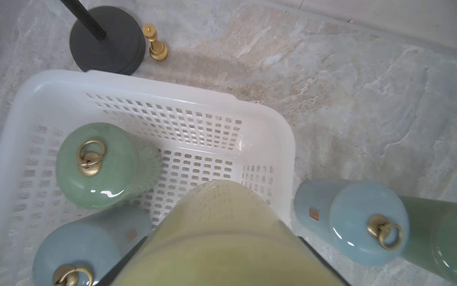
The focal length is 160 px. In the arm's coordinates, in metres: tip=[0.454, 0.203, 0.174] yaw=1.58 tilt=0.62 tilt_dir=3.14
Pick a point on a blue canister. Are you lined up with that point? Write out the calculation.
Blue canister: pixel (358, 223)
Where the gripper would land if lowered straight down: (222, 201)
Error right in the image ≈ 0.135 m
Error up in the image ≈ -0.006 m
Image right, in the arm's axes = (cos(yaw), sin(yaw)) = (cos(1.58), sin(1.58)) = (-0.009, 1.000)
Image up, in the arm's axes = (-sin(yaw), cos(yaw)) = (-1.000, -0.009)
Move = error right × image right + error up × image up = 0.135 × (-0.009, 1.000) + (-0.006) × (-1.000, -0.009) = (0.005, 0.135) m
Goal = tip + move = (0.454, 0.203) + (0.005, 0.135) = (0.459, 0.338) m
Distance to move = √(0.005² + 0.135²) = 0.135 m
Lined up (within 0.02 m)? 0.135 ≥ 0.02, so no
